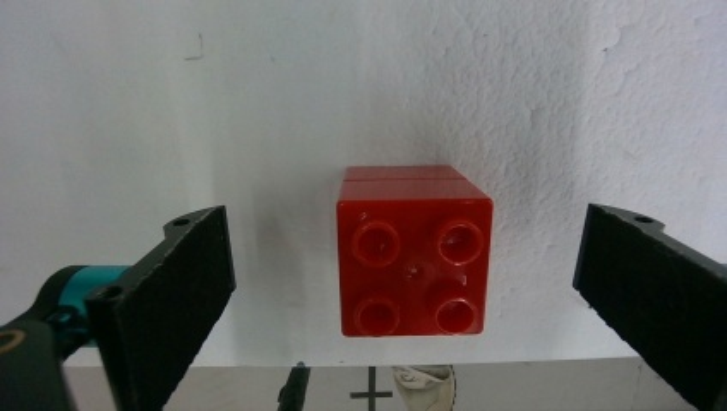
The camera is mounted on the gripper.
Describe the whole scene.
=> A red toy block with four studs sits on a white, slightly wrinkled surface. The black jaws of a gripper are open on either side of it, with a bit of teal on the left one. Beyond the edge of the white surface at the bottom, there is a pale floor with a dark cross mark and what looks like a shoe.
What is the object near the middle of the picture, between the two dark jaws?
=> It is a red toy building block with four round studs facing the camera.
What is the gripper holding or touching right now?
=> Nothing; its jaws are open.
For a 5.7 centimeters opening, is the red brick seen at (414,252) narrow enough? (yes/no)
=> Yes.
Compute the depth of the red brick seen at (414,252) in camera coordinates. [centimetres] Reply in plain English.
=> That's 7.6 centimeters.
